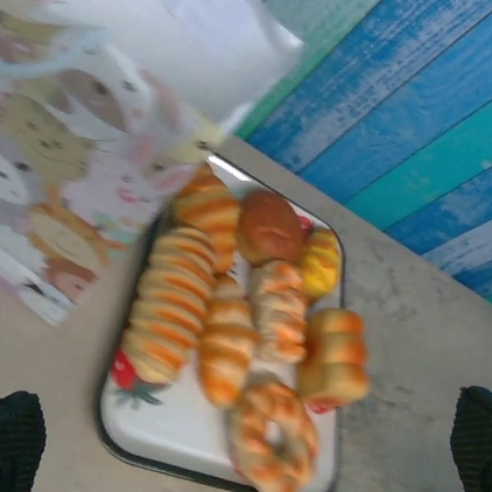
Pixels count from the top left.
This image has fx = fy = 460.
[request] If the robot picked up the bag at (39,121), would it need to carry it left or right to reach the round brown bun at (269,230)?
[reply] Right
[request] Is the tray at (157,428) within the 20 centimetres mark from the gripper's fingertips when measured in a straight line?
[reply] Nope
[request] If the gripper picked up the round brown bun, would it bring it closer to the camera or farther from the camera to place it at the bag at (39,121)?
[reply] Closer
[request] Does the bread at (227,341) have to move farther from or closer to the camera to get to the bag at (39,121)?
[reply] Closer
